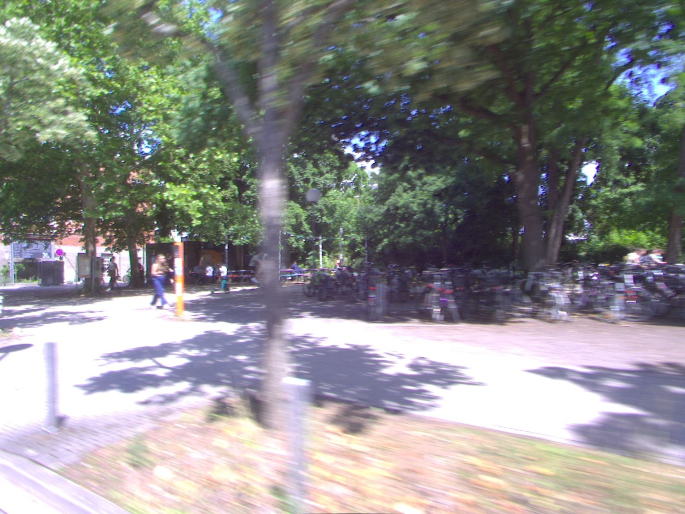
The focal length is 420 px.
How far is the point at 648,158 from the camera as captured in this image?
22755 millimetres

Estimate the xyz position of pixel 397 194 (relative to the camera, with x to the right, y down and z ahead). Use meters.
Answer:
(3.14, -3.41, 23.86)

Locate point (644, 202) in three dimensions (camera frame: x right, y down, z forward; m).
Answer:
(15.13, -2.60, 20.77)

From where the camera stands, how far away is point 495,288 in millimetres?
8291

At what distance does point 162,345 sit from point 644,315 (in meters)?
10.3

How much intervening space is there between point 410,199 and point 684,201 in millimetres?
12994

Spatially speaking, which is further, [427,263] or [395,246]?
[427,263]

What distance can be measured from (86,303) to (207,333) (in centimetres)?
878

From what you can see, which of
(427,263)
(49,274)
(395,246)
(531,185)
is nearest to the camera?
(531,185)

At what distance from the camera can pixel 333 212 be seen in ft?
107

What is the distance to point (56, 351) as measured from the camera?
272 inches

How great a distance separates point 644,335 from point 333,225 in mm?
24243

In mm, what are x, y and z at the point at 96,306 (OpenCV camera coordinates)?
(-7652, 1489, 13222)

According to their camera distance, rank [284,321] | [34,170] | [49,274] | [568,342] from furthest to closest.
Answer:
[49,274], [34,170], [568,342], [284,321]

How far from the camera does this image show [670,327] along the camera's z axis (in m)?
7.88

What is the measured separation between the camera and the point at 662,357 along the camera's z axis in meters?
5.70

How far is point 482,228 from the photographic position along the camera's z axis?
26.2m

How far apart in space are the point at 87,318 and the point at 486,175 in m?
17.8

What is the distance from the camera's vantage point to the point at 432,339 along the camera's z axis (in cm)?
725

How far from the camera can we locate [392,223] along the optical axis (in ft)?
90.8

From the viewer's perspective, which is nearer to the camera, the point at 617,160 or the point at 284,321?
the point at 284,321

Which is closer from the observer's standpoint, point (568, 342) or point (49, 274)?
point (568, 342)

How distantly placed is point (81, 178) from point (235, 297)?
8831mm
